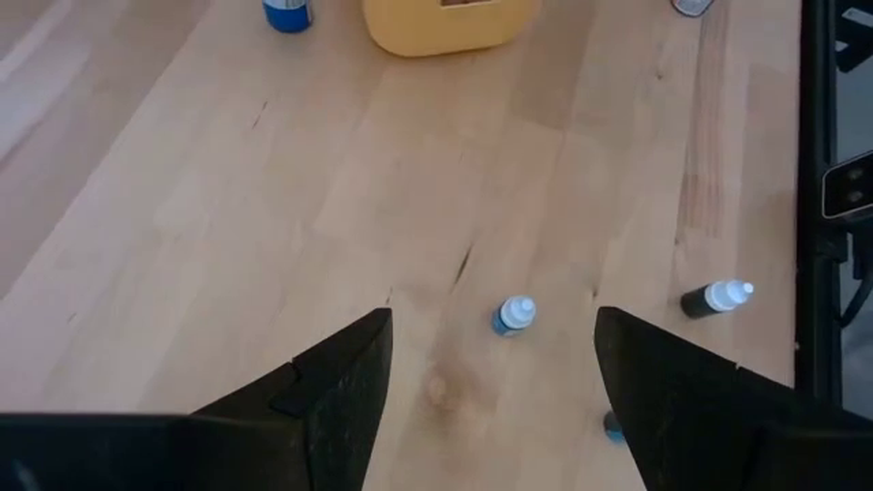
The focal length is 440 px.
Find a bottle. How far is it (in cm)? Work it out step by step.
Position in the image: (723, 295)
Edges: (681, 306), (753, 289)
Apparent size = sqrt((753 - 681)^2 + (306 - 289)^2) = 74 px
True size: about 4.7 cm
Distance = focal length * true size / apparent size = 440 * 4.7 / 74 = 27.9 cm
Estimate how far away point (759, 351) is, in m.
0.292
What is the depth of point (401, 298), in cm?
27.2
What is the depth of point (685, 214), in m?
0.318
